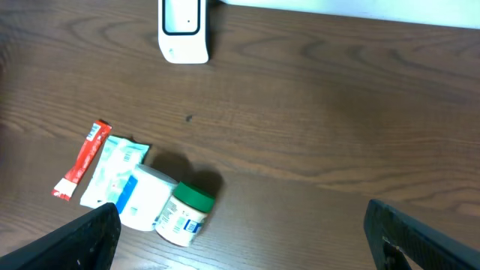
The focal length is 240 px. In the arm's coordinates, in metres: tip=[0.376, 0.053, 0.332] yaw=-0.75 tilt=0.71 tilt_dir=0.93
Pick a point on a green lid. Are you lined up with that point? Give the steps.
Green lid: pixel (193, 197)
Spot straight below the gripper: (255, 208)
Gap right in the picture ≈ -0.094 m
Gap up in the picture ≈ 0.017 m
Picture right, in the arm's axes = (cos(yaw), sin(yaw)) = (cos(-0.75), sin(-0.75)) = (0.732, -0.682)
Picture up, in the arm's axes = (-sin(yaw), cos(yaw)) = (0.682, 0.732)
Move = gap right * picture right + gap up * picture up = -0.094 * (0.732, -0.682) + 0.017 * (0.682, 0.732) = (-0.057, 0.077) m
Goal = tip + move = (0.376, 0.053) + (-0.057, 0.077) = (0.319, 0.130) m
Distance to move = sqrt((-0.057)^2 + 0.077^2) = 0.096 m
Lined up (within 0.02 m)? 0.096 >= 0.02, so no
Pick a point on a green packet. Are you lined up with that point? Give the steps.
Green packet: pixel (124, 153)
Spot straight below the gripper: (255, 208)
Gap right in the picture ≈ -0.238 m
Gap up in the picture ≈ 0.094 m
Picture right, in the arm's axes = (cos(yaw), sin(yaw)) = (cos(-0.75), sin(-0.75)) = (0.732, -0.682)
Picture up, in the arm's axes = (-sin(yaw), cos(yaw)) = (0.682, 0.732)
Move = gap right * picture right + gap up * picture up = -0.238 * (0.732, -0.682) + 0.094 * (0.682, 0.732) = (-0.110, 0.231) m
Goal = tip + move = (0.376, 0.053) + (-0.110, 0.231) = (0.266, 0.284) m
Distance to move = sqrt((-0.110)^2 + 0.231^2) = 0.256 m
Lined up (within 0.02 m)? 0.256 >= 0.02, so no
